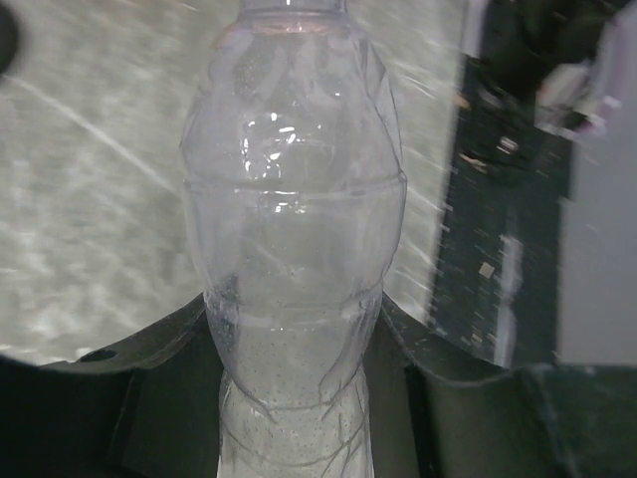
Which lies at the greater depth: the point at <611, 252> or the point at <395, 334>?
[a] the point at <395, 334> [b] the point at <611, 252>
b

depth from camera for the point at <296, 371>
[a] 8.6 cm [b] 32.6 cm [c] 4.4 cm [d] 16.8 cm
a

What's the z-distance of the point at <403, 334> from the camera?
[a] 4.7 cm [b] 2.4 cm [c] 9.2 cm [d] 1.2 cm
c

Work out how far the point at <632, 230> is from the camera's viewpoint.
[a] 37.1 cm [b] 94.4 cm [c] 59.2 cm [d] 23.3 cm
a

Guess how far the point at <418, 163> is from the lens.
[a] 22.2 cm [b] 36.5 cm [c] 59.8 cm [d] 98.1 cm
b

